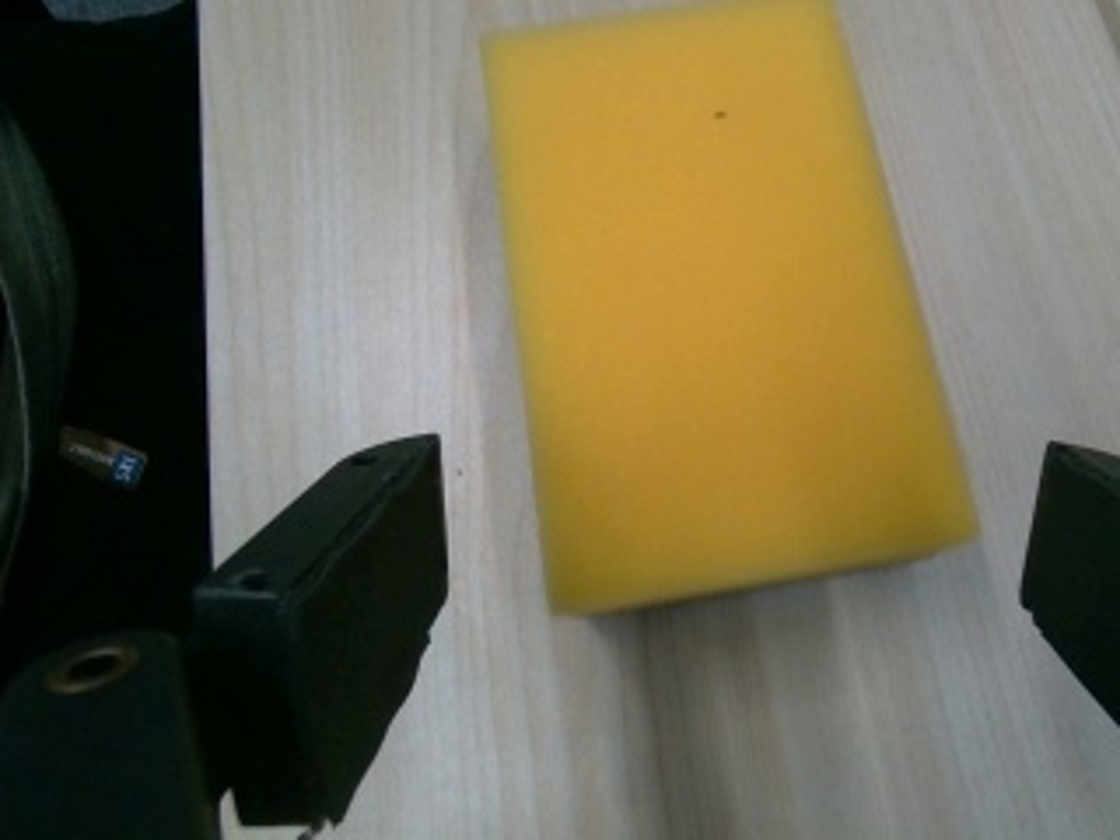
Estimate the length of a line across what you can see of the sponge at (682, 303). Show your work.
Actual size: about 6.9 cm
Edges: (516, 328), (907, 271)
Size in the image = sqrt((907 - 516)^2 + (328 - 271)^2) = 395 px
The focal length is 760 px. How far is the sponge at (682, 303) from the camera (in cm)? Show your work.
Distance = focal length * actual size / size in the image = 760 * 6.9 / 395 = 13.3 cm
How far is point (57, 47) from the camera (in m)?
0.301
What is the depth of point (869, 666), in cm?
14.7
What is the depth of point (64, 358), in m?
0.263
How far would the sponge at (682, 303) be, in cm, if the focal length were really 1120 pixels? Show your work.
Distance = focal length * actual size / size in the image = 1120 * 6.9 / 395 = 19.6 cm
